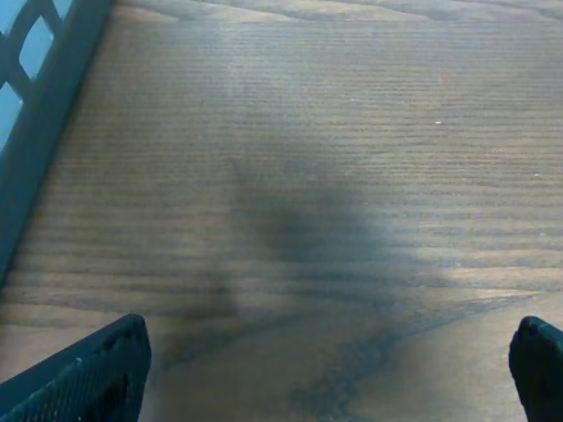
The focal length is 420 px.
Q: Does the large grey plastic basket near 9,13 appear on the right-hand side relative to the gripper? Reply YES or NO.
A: NO
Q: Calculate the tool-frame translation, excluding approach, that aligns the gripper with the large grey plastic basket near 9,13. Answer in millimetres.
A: Move 112 millimetres left and 65 millimetres up.
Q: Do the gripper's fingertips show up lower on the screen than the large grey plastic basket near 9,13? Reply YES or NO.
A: YES.
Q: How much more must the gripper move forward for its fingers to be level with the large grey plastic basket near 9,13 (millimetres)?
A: That'd be 88 millimetres.
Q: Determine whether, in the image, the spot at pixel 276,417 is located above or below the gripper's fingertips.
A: The spot at pixel 276,417 appears below the gripper's fingertips in the image.
